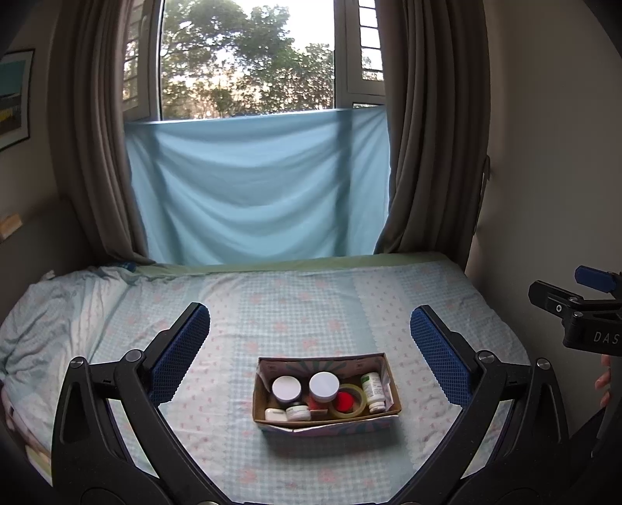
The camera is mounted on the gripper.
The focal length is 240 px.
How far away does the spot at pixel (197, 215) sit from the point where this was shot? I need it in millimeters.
1069 millimeters
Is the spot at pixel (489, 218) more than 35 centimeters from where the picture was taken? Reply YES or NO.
YES
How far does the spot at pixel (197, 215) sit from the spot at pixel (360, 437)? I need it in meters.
1.104 meters
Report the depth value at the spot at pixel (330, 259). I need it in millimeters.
999 millimeters
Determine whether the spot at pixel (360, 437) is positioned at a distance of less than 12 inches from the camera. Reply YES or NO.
NO
